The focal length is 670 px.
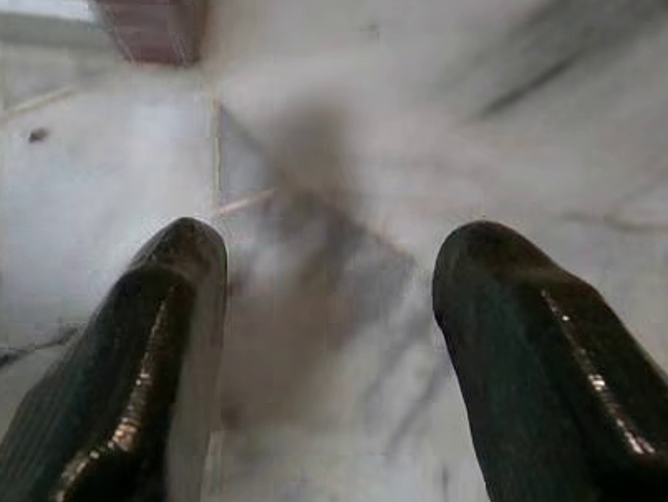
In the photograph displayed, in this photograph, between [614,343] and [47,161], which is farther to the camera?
[47,161]

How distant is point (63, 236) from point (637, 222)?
0.58 metres

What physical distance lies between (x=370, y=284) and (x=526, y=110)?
23.9 cm

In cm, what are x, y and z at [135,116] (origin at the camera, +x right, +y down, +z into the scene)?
(-19.8, -13.2, 64.5)

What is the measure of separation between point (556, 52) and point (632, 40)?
0.08 meters

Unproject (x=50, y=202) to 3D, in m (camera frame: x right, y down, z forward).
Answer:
(-0.280, -0.047, 0.639)

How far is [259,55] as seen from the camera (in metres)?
0.66

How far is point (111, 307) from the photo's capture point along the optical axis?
0.229 feet

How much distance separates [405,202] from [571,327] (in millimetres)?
618

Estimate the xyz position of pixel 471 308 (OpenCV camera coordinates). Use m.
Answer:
(0.018, 0.007, 0.090)

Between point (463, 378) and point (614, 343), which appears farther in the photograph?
point (463, 378)

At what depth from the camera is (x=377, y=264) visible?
0.68m

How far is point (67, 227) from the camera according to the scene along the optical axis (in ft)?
2.11

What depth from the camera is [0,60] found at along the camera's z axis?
2.053 ft

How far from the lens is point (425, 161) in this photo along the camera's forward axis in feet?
2.25

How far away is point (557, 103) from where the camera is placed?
704 mm

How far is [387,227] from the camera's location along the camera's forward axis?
0.68m

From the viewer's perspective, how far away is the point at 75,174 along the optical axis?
0.64 meters

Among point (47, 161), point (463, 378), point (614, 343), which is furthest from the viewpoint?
point (47, 161)

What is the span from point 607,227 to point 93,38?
21.32 inches

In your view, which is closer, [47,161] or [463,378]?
[463,378]

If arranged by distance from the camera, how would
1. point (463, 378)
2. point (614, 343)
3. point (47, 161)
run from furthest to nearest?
point (47, 161), point (463, 378), point (614, 343)

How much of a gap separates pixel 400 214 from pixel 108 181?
0.29 metres
